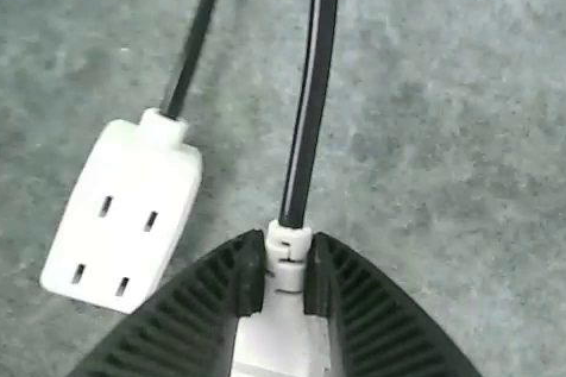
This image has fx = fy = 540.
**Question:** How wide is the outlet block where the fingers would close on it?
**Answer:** 1.2 inches.

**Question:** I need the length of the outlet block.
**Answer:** 2.2 inches.

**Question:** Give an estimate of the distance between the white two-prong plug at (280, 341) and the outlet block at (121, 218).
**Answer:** 2.2 inches.

